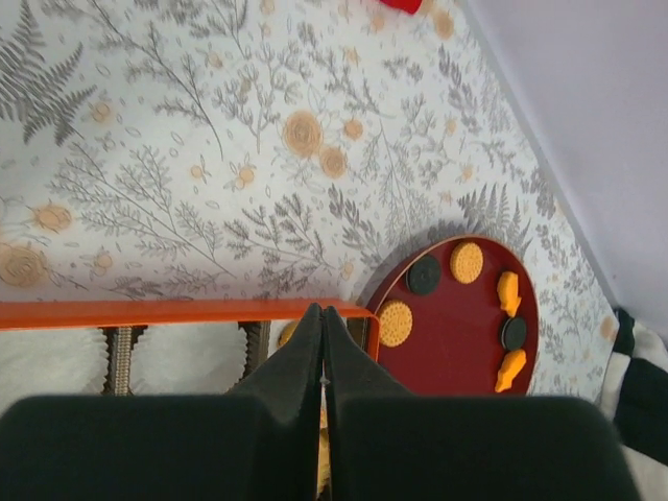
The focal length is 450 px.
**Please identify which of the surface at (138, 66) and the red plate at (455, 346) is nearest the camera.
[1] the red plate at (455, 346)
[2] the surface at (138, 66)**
[2] the surface at (138, 66)

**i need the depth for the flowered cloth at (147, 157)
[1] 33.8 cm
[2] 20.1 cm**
[1] 33.8 cm

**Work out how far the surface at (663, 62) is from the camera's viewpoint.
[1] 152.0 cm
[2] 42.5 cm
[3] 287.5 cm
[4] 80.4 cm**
[2] 42.5 cm

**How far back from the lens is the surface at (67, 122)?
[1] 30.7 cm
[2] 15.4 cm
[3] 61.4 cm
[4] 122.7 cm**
[1] 30.7 cm

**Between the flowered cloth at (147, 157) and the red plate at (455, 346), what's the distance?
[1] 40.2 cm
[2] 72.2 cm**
[1] 40.2 cm

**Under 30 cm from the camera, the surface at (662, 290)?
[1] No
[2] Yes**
[1] No

